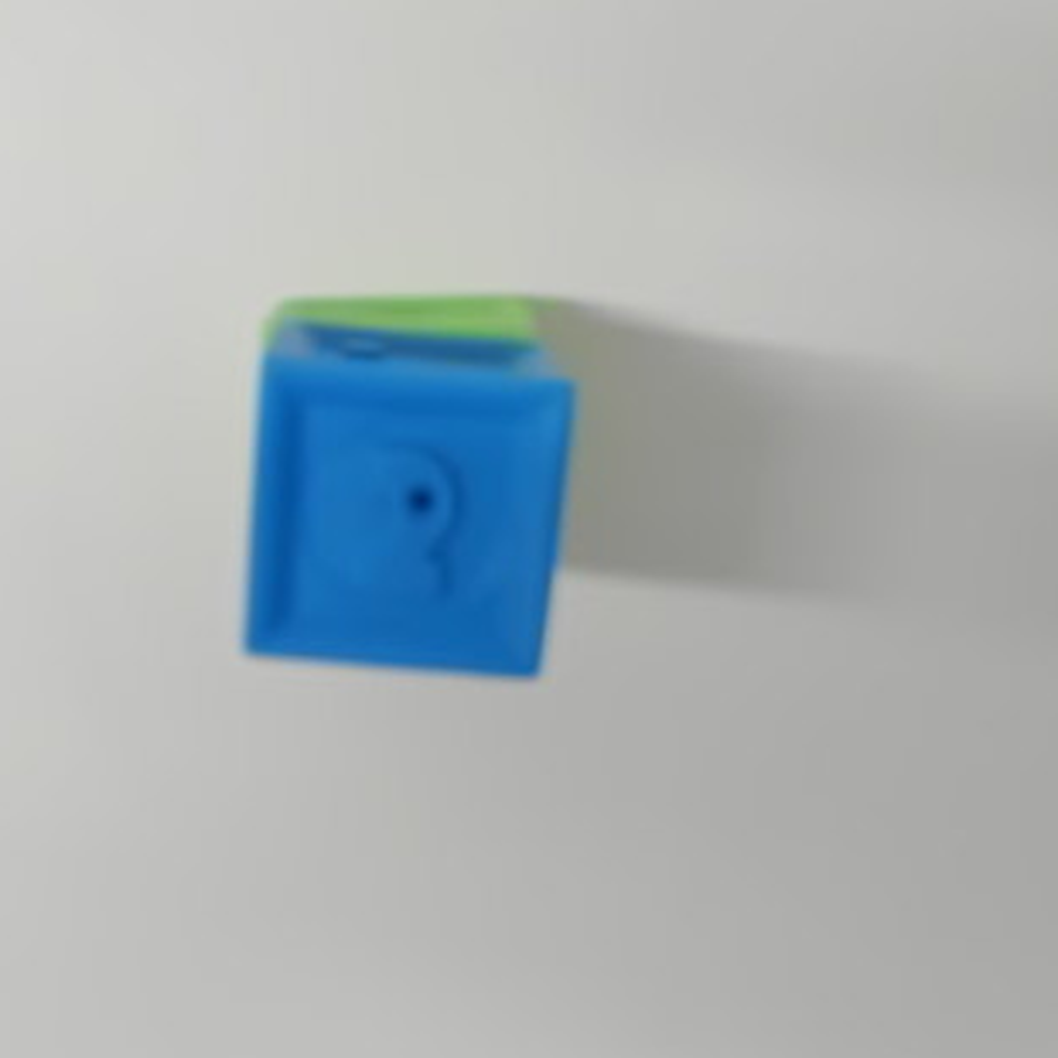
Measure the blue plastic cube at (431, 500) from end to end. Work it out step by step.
Actual size ≈ 5.2 cm
Edges: (257, 486), (560, 511)
Size in the image = √((560 - 257)² + (511 - 486)²) = 304 px
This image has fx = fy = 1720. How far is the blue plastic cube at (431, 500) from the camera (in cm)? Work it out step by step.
Distance from the camera = focal length × actual size / size in the image = 1720 × 5.2 / 304 = 29.4 cm
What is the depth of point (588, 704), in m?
0.41
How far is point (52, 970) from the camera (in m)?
0.43
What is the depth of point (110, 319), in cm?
38.5
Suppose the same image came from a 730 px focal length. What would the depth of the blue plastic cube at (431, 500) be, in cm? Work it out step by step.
Distance from the camera = focal length × actual size / size in the image = 730 × 5.2 / 304 = 12.5 cm
